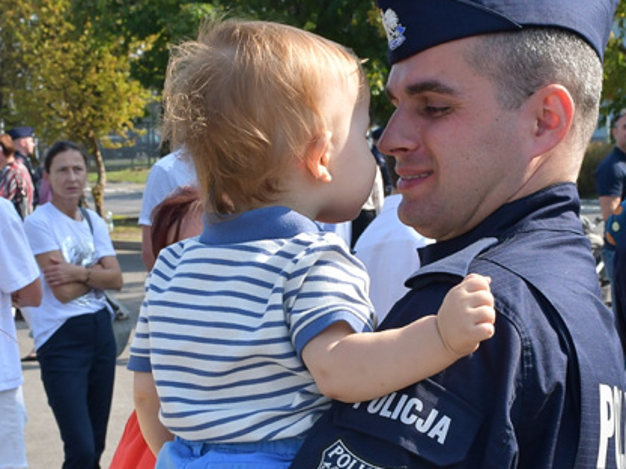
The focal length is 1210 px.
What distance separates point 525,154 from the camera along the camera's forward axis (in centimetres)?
182

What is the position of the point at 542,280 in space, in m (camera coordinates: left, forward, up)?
(-0.32, 1.66, -0.06)

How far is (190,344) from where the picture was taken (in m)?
1.90

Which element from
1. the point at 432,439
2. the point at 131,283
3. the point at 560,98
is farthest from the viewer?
the point at 131,283

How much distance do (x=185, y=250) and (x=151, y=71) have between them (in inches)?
745

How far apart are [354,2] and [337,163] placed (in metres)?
16.5

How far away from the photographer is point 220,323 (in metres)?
1.87

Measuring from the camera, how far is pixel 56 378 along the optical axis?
605 cm

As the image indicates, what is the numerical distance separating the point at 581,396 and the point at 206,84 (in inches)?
32.1

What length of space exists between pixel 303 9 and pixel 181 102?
17139 millimetres

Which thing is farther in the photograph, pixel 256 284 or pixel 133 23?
pixel 133 23

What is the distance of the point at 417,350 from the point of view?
158 centimetres

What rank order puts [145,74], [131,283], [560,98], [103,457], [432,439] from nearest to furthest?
[432,439], [560,98], [103,457], [131,283], [145,74]

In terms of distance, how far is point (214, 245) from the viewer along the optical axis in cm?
199

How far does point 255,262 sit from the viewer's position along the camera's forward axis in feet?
6.25

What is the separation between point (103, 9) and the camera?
19989mm

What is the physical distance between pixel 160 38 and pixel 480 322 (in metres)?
18.7

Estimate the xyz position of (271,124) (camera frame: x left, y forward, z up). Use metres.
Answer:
(0.07, 1.98, 0.18)

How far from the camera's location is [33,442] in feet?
28.8

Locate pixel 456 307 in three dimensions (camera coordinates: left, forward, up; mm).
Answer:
(-181, 1518, -92)

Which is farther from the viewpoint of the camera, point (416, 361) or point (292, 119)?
point (292, 119)

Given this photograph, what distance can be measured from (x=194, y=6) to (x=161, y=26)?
1287mm

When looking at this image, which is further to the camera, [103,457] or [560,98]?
[103,457]
